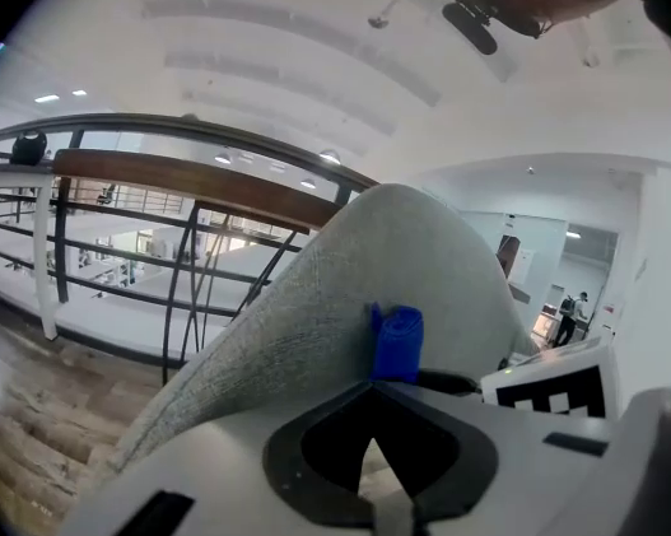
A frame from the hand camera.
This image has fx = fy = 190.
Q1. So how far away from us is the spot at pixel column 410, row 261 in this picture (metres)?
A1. 0.183 m

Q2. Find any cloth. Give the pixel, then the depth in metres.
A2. column 396, row 345, 0.156 m

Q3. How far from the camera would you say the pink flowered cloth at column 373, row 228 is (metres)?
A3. This image doesn't seem to have a pink flowered cloth in it.

